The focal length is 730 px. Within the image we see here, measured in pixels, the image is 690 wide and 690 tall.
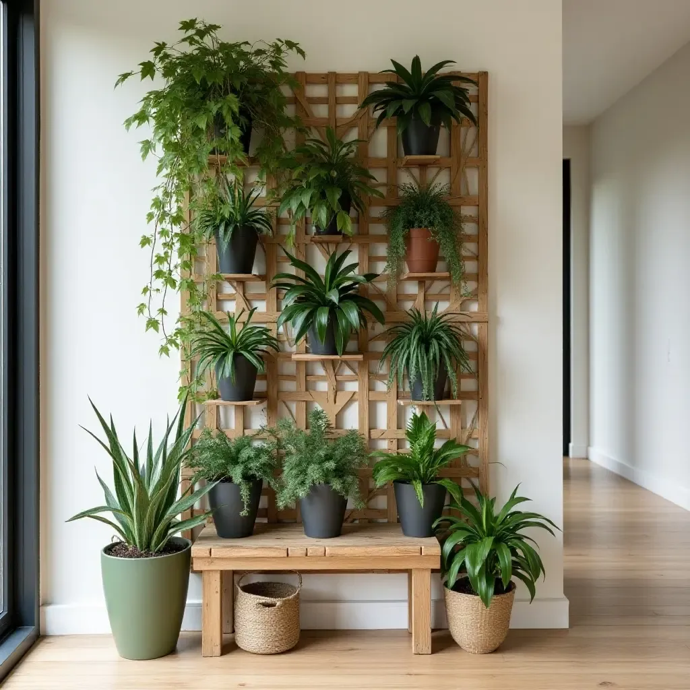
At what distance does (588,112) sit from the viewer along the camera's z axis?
6.61 m

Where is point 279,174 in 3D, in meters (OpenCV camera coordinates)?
(-0.27, -0.71, 3.05)

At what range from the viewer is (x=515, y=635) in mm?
2979

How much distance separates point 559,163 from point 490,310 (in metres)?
0.67

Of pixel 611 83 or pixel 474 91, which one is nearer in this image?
pixel 474 91

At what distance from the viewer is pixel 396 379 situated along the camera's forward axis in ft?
10.1

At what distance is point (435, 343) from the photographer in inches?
114

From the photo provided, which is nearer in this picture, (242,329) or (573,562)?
(242,329)

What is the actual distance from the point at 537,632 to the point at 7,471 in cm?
225

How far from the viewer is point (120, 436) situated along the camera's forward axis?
3.08 metres

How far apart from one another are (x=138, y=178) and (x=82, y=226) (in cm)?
31

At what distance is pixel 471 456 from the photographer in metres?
3.11

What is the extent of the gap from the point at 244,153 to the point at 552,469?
6.00 ft

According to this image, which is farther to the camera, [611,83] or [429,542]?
[611,83]

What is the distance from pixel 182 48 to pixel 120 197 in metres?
0.67

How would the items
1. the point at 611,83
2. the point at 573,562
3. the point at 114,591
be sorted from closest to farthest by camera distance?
the point at 114,591 → the point at 573,562 → the point at 611,83

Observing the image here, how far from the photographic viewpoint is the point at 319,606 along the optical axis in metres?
3.06

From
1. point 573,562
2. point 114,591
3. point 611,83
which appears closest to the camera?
point 114,591

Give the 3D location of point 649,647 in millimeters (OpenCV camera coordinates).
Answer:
(1187, 1179, 2838)

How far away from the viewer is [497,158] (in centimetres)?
308

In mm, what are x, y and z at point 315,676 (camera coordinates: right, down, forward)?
(-105, 1184, 2605)

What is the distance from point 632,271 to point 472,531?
3948 mm

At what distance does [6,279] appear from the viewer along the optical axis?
9.60ft
